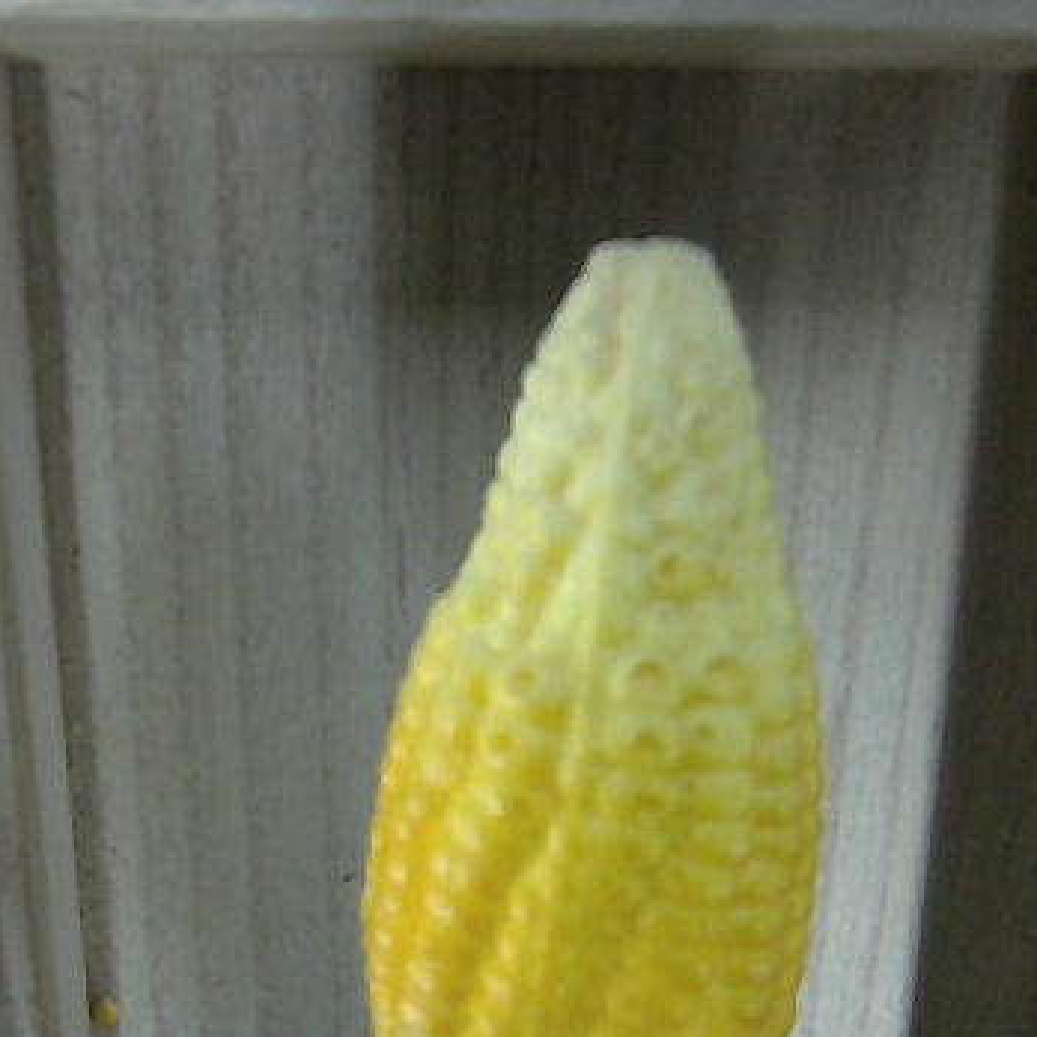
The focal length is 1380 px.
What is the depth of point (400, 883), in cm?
12.9
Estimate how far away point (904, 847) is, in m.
0.242
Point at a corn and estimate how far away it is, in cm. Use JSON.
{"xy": [600, 800], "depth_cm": 11.8}
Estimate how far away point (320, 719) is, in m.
0.228
